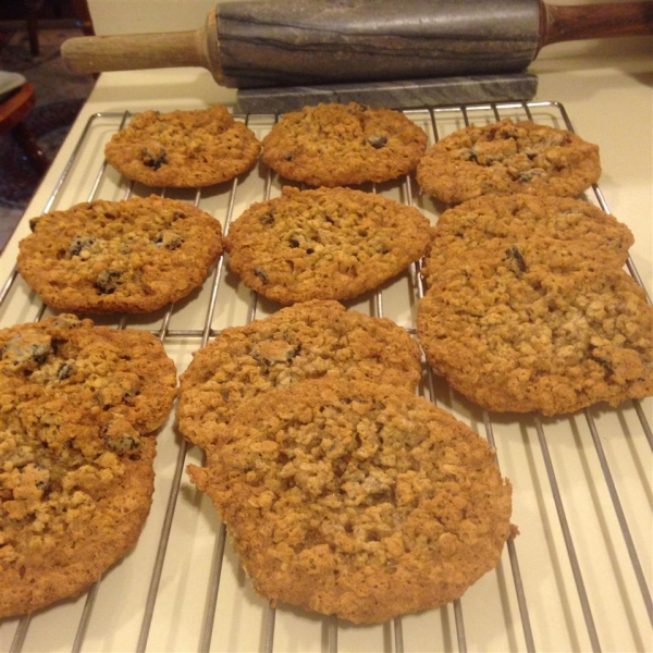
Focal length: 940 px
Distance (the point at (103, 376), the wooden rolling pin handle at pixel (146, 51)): 28.2 centimetres
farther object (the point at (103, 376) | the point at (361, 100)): The point at (361, 100)
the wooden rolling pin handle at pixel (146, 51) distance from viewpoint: 67.5 centimetres
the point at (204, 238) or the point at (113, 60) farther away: The point at (113, 60)
